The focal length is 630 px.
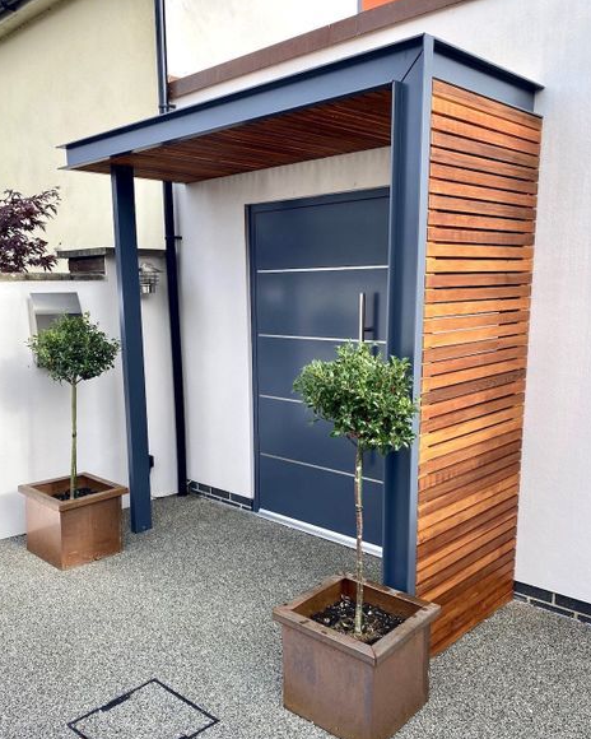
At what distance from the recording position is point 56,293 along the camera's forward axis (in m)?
4.11

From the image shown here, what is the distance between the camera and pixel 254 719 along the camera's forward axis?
2.31 meters

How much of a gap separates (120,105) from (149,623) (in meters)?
4.03

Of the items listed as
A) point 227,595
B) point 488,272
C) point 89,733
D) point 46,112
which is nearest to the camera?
point 89,733

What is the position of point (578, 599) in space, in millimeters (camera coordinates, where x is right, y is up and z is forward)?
(1343, -1090, 2991)

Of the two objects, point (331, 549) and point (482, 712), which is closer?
point (482, 712)

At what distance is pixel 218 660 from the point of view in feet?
8.83

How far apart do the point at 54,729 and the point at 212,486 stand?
102 inches

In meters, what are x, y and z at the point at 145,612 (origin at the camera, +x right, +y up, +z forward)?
(-0.74, -1.20, 3.12)

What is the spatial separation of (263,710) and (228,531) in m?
1.86

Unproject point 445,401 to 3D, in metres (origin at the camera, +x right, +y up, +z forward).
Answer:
(0.60, -0.13, 2.54)

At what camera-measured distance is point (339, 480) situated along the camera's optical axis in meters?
3.98

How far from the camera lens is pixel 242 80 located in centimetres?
408

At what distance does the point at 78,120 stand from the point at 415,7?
3.64 meters

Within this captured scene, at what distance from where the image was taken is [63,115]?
593 centimetres

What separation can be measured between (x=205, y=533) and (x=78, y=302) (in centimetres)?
175

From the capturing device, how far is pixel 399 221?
2287 mm

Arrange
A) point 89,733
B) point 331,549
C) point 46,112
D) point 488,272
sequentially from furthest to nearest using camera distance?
1. point 46,112
2. point 331,549
3. point 488,272
4. point 89,733

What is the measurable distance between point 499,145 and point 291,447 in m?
2.34

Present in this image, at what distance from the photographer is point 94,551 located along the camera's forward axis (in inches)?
147

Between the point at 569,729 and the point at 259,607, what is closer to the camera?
the point at 569,729

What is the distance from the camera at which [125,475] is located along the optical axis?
462 cm

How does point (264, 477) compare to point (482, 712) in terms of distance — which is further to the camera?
point (264, 477)
